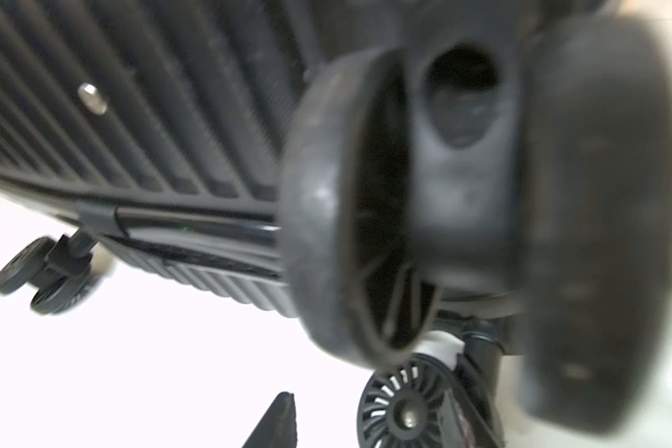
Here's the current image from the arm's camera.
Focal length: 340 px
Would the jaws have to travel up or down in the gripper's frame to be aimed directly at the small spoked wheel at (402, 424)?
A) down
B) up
A
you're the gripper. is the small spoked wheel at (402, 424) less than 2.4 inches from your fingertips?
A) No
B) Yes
A
